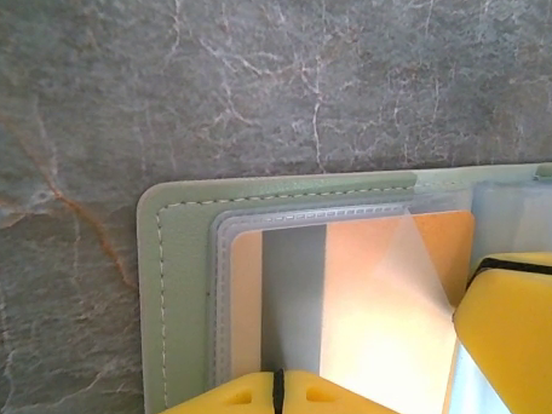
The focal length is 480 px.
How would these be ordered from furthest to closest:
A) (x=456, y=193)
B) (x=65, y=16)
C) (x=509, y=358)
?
(x=456, y=193), (x=509, y=358), (x=65, y=16)

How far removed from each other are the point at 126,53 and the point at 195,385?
0.062 meters

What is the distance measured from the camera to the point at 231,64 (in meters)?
0.080

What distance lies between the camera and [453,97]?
10.6 centimetres

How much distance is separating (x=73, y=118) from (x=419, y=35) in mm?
68

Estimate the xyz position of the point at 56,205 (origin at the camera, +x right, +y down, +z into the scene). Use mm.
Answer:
(-34, 0, 73)

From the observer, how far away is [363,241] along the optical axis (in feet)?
0.329

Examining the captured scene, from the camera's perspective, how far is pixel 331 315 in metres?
0.100

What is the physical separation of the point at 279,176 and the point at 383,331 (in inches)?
1.79

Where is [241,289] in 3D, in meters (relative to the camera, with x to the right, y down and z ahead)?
(-0.007, 0.016, 0.089)

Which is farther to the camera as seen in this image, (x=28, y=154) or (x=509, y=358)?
(x=509, y=358)

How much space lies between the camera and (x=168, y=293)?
8.5cm

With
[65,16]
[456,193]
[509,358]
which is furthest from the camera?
[456,193]

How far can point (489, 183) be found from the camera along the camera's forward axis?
118mm

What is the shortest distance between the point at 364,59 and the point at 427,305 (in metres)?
0.059

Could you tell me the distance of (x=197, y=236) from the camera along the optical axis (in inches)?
3.32

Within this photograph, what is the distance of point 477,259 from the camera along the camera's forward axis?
0.392 feet

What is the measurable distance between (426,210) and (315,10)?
0.050 metres

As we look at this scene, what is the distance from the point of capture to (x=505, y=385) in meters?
0.088

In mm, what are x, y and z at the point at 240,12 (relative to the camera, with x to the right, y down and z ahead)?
(-6, -31, 78)

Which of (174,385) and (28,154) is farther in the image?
(174,385)
